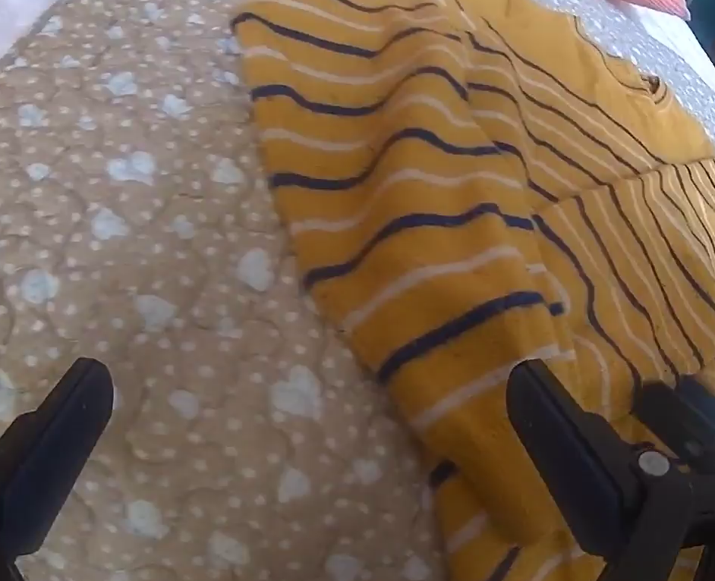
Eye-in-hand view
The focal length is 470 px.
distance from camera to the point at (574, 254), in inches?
8.9 inches
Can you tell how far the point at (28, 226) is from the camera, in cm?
12.6 centimetres
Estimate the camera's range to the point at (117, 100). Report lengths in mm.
161 millimetres
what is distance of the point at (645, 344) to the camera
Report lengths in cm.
22.3 centimetres
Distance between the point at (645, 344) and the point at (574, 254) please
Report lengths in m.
0.068 metres
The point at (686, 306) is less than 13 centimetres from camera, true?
no
